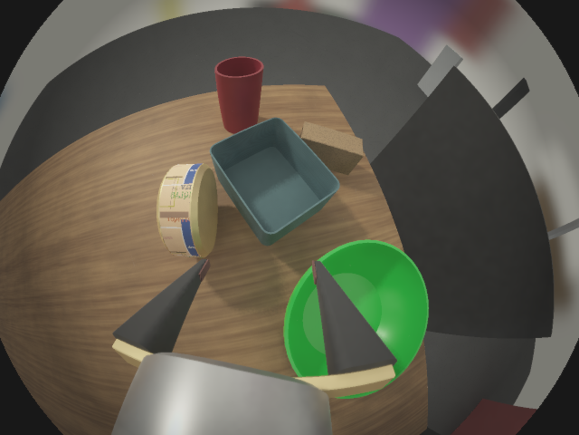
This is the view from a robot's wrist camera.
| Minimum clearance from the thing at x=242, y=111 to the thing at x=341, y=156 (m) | 0.064 m |
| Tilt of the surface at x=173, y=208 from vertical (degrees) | 71° |
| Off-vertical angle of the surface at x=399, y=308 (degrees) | 32° |
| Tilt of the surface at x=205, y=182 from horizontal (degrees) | 89° |
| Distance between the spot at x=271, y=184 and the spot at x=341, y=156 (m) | 0.091 m |
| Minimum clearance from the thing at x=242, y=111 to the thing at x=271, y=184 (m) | 0.036 m |
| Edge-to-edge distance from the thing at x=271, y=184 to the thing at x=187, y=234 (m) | 0.006 m |
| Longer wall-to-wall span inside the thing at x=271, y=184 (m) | 0.107 m |
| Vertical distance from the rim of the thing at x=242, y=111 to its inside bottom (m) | 0.093 m |
